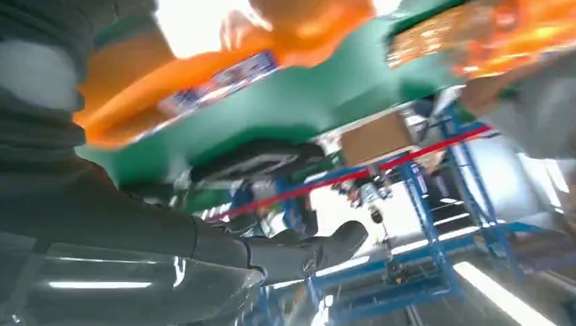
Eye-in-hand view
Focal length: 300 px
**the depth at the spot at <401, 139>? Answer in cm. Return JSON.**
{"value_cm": 102.6}

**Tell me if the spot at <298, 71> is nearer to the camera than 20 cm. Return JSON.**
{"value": false}

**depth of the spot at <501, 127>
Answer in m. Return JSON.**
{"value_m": 0.935}

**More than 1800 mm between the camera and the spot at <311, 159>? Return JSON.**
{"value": false}

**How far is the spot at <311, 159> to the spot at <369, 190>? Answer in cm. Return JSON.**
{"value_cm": 450.0}

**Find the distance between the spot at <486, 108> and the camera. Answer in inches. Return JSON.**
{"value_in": 36.1}

